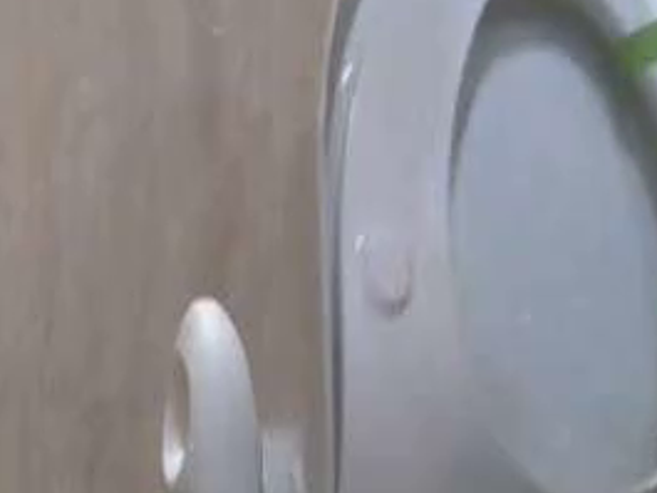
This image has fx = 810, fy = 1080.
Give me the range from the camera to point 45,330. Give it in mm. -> 791 mm
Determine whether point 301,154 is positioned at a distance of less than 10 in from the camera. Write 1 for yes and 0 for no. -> 0
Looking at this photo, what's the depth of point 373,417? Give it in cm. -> 53.5 cm
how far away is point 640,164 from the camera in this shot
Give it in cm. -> 68.0 cm
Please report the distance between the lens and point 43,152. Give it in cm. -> 80.3 cm
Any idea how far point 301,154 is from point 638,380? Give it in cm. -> 36.7 cm
